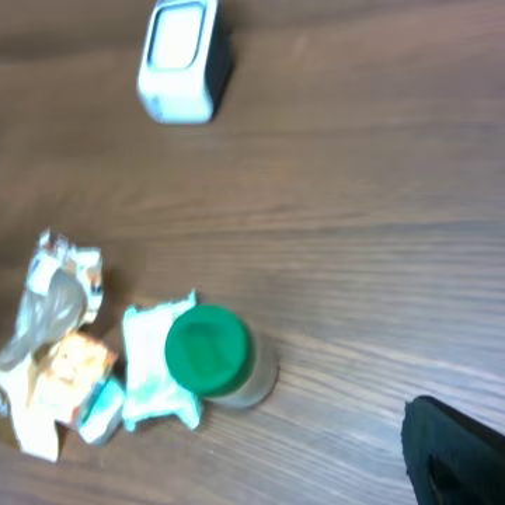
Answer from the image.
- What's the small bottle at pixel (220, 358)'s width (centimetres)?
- 6 centimetres
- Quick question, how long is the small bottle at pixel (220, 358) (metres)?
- 0.09 metres
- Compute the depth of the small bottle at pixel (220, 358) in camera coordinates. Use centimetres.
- 32 centimetres
